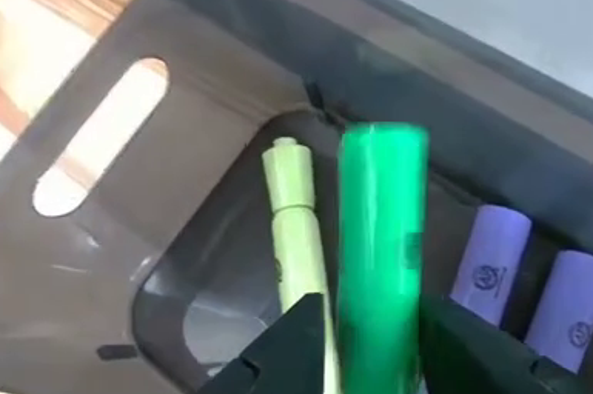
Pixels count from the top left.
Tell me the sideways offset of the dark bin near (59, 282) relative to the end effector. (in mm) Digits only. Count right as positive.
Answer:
-125
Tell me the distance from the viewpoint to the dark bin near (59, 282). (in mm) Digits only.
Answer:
210
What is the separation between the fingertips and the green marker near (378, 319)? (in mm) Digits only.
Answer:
14
